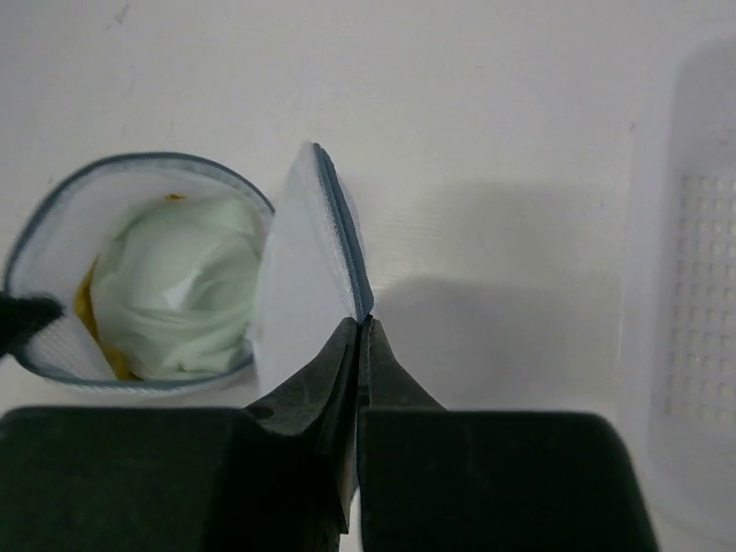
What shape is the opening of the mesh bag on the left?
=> Roughly round or oval
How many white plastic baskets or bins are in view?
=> There is one, partly in view at the right edge.
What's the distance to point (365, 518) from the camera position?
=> Approx. 1.2 inches.
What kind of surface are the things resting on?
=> A plain, whitish flat surface
